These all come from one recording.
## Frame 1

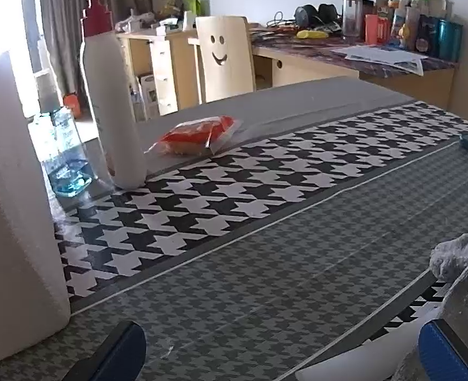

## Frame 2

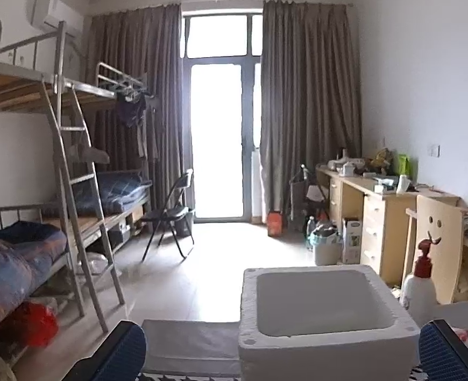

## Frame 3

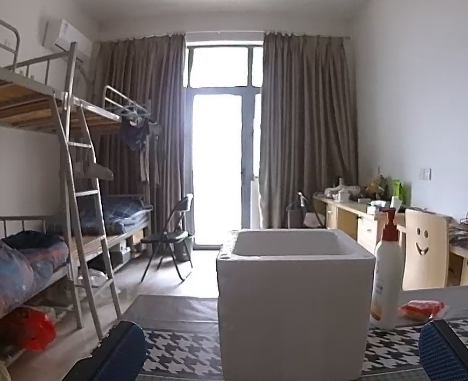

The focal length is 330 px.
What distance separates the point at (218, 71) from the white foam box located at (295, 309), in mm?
4084
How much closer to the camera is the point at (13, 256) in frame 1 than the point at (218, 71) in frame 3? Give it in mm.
3915
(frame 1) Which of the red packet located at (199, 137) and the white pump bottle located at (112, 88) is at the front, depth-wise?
white pump bottle
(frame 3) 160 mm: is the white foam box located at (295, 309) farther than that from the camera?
yes
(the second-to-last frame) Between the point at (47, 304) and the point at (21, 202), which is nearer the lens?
point at (47, 304)
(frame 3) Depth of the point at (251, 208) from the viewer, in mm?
4077
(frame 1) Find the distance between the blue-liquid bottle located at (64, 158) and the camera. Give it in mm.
296
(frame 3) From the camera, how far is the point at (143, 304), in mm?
594
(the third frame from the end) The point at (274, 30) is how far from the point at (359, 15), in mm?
350
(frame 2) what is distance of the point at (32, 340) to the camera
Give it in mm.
1404
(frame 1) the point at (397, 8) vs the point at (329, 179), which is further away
point at (397, 8)
